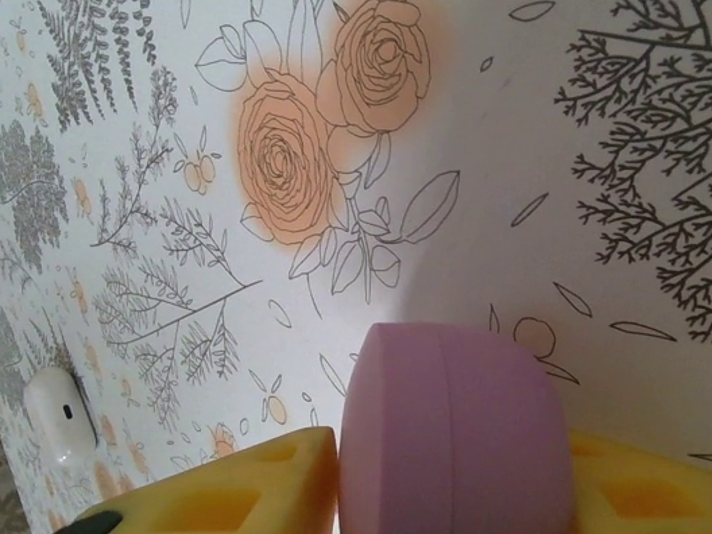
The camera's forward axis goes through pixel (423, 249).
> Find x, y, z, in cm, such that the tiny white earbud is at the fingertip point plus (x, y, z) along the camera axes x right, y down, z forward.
(-20.5, 5.9, 19.8)
